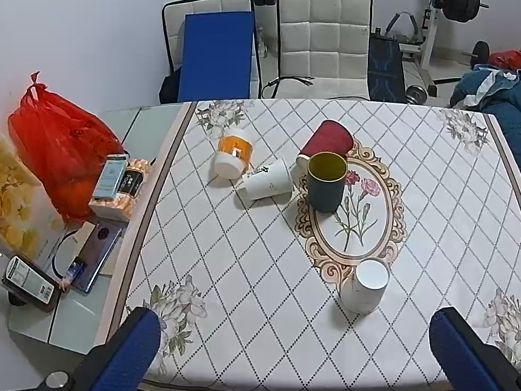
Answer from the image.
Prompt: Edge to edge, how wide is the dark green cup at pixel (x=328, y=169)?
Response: 6.7 cm

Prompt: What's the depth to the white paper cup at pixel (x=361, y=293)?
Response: 48.1 cm

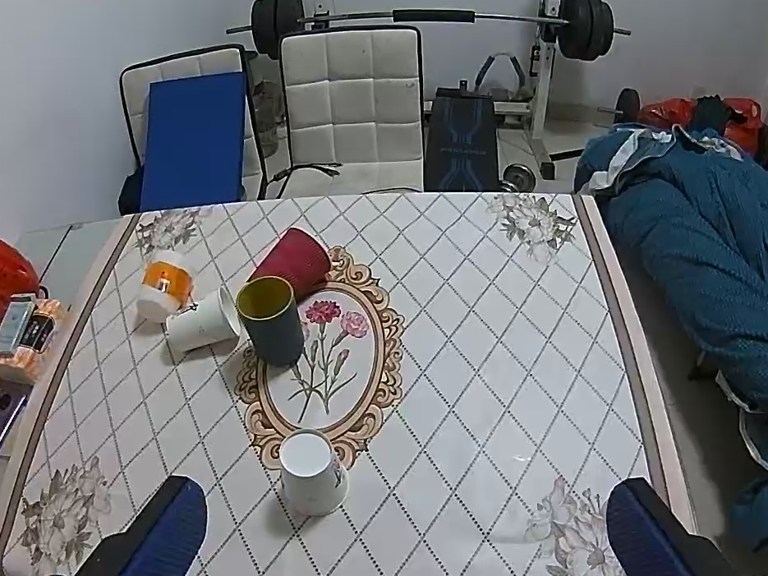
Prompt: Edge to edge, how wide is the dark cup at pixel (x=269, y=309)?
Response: 6.6 cm

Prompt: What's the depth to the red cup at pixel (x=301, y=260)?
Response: 68.5 cm

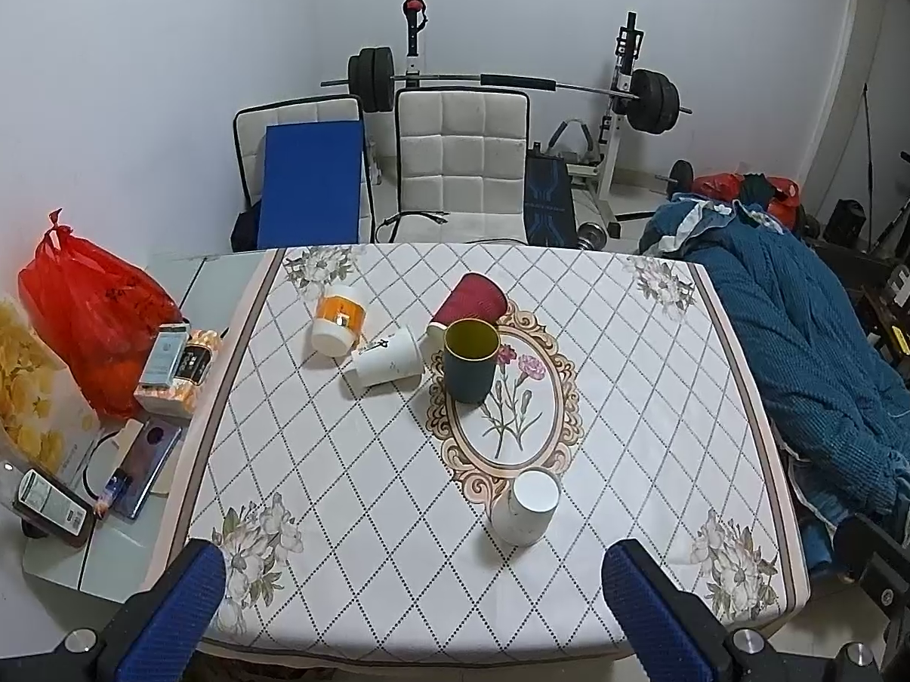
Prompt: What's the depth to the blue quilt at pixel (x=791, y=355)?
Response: 109.1 cm

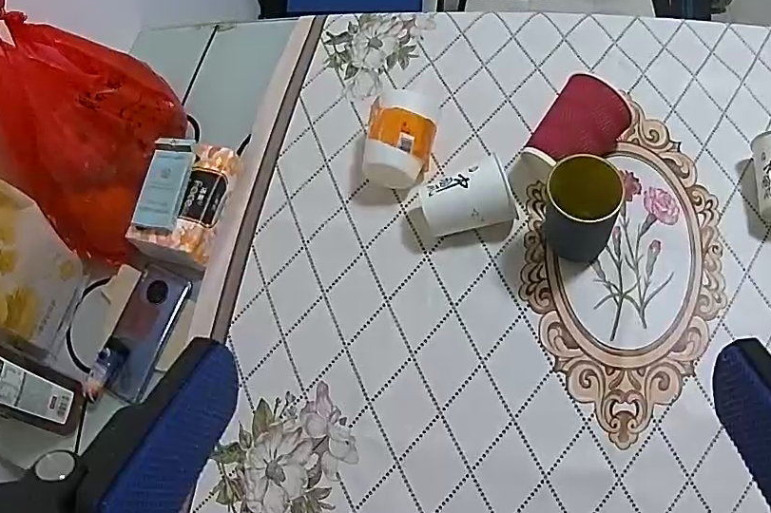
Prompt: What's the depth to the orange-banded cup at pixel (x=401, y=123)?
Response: 61.3 cm

